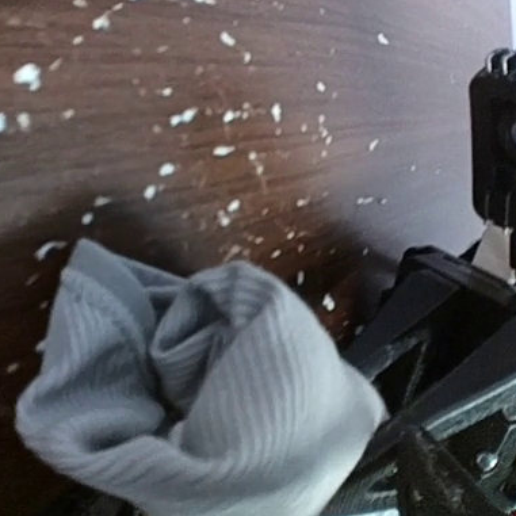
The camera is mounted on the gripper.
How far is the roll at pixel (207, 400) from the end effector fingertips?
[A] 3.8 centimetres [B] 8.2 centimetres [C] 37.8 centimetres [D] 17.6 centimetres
[A] 3.8 centimetres
